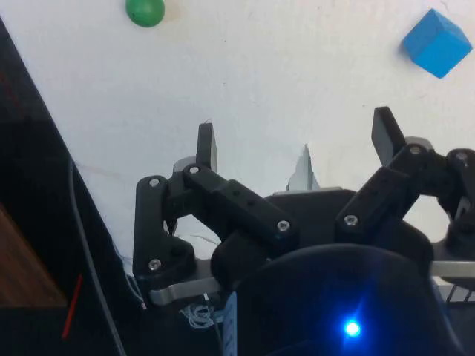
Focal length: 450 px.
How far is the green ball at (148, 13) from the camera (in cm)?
50.0
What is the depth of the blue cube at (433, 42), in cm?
53.8
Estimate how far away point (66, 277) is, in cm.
120.2
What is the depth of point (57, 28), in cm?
56.6
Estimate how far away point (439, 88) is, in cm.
61.8
